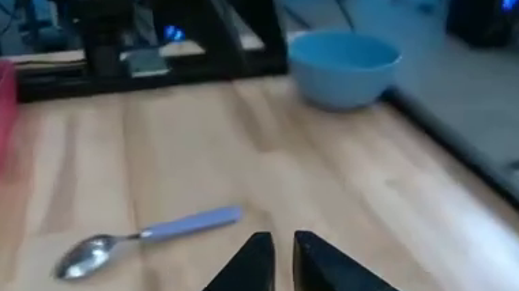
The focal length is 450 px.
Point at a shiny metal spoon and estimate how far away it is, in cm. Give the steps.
Pixel: (89, 256)
Endpoints: (55, 269), (223, 207)
Size in the image = sqrt((223 - 55)^2 + (269 - 207)^2) = 179 px
True size: about 15.2 cm
Depth = focal length * true size / size in the image = 450 * 15.2 / 179 = 38.2 cm
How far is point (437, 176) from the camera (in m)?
0.471
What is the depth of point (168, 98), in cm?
61.5
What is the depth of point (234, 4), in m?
0.340
